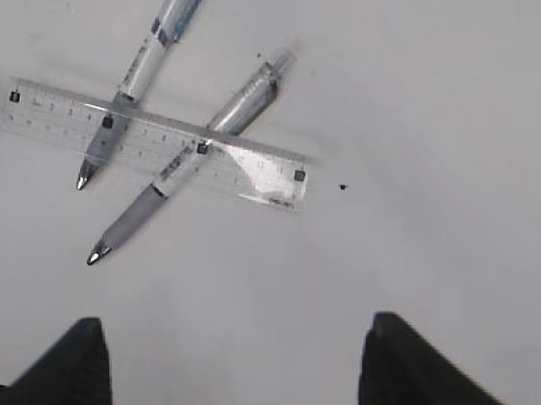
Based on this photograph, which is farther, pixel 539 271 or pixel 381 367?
pixel 539 271

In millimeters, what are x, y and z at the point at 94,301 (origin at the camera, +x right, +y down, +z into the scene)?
(-95, 53, 343)

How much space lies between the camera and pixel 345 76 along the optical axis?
1.051ft

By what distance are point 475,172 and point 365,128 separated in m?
0.06

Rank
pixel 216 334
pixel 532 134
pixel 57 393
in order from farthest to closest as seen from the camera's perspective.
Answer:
pixel 216 334
pixel 532 134
pixel 57 393

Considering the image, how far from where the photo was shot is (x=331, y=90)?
1.055ft

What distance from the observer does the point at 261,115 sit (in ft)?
1.07

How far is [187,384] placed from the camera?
342 mm

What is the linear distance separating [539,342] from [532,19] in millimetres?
154

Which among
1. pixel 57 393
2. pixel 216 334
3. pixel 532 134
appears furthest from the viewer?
pixel 216 334

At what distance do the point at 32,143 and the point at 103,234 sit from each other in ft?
0.21

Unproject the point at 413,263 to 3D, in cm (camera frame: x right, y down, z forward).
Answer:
(7.1, 3.0, 32.5)

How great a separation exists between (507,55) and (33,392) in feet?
0.93

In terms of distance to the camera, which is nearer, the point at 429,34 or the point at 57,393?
the point at 57,393

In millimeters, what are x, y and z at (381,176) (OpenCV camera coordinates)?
(54, -13, 323)

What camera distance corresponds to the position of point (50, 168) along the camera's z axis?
1.112 feet

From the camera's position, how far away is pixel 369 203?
12.77 inches

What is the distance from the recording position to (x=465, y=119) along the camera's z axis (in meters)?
0.32

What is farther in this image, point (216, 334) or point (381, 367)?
point (216, 334)

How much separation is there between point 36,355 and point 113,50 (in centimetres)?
17.0

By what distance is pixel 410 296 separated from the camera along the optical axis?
1.070 ft

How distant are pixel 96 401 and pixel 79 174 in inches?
9.44

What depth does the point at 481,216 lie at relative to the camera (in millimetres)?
319
